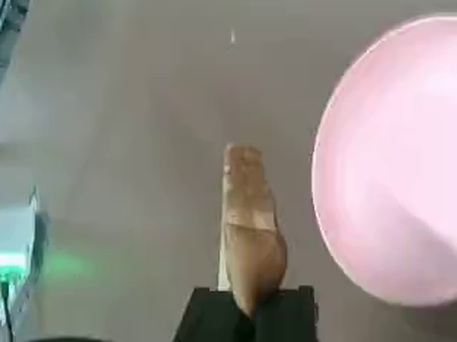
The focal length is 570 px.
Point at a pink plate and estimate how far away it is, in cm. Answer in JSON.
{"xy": [432, 163], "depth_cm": 39.8}
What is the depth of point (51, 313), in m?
0.935
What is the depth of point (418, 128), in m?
0.414
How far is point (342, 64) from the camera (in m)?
0.503
